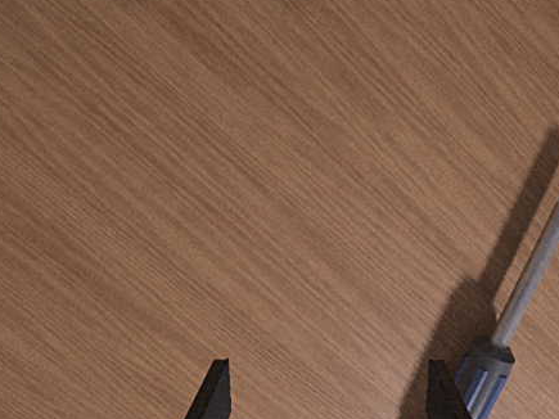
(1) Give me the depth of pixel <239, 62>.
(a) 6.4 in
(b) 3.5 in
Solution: (a) 6.4 in
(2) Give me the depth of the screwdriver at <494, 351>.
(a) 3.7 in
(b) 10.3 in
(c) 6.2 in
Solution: (c) 6.2 in
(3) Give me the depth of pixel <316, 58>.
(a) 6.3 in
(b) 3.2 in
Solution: (a) 6.3 in
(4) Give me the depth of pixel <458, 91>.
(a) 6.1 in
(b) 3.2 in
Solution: (a) 6.1 in
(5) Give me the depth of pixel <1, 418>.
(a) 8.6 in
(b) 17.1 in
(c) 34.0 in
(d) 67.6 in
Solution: (a) 8.6 in
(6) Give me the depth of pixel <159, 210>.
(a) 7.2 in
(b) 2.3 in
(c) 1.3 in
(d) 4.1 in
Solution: (a) 7.2 in
